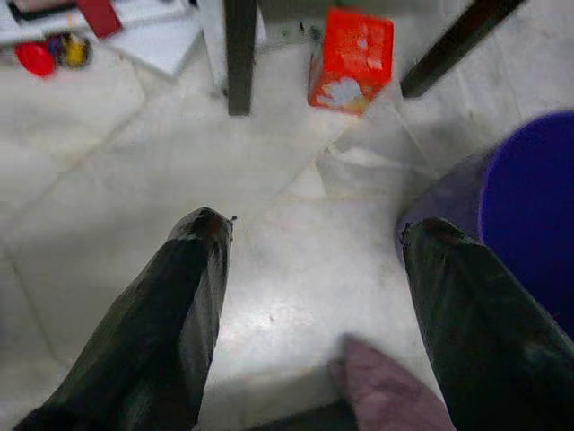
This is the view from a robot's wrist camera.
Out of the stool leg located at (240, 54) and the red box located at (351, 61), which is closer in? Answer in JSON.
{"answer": "stool leg"}
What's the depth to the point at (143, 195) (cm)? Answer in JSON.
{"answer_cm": 62.2}
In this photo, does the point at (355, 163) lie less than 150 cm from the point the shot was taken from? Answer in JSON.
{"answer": true}
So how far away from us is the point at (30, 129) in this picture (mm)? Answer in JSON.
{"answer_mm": 604}
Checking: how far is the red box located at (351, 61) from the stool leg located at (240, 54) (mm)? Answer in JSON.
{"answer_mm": 197}
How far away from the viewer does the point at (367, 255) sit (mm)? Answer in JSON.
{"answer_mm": 673}
